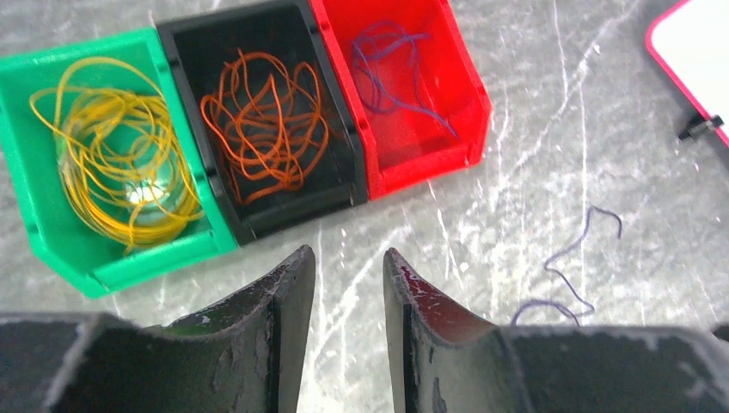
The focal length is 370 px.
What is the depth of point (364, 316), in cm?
35.8
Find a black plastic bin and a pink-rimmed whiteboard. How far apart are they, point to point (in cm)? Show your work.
Black plastic bin: pixel (272, 27), depth: about 32.1 cm
Pink-rimmed whiteboard: pixel (687, 39), depth: about 41.9 cm
Gap across the image: about 45.0 cm
Depth gap = 41.9 - 32.1 = 9.8 cm
Distance = sqrt(gap across the image^2 + depth gap^2) = sqrt(45.0^2 + 9.8^2) = 46.1 cm
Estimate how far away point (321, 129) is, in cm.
36.0
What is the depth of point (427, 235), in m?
0.379
